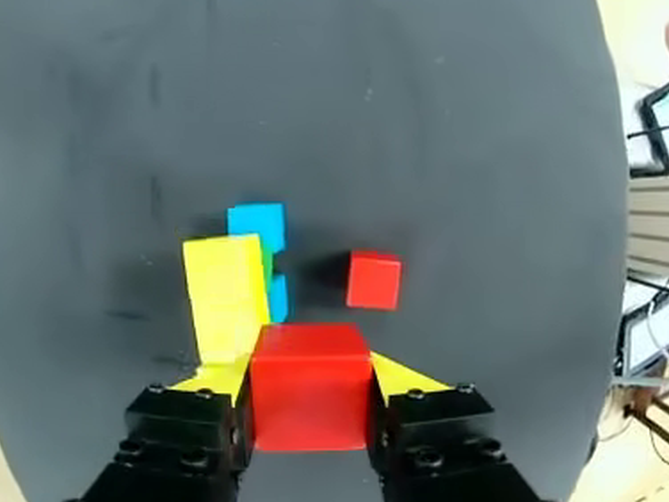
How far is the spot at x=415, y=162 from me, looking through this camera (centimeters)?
24.6
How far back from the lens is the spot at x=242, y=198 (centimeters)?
25.0
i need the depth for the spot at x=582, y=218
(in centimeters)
25.0
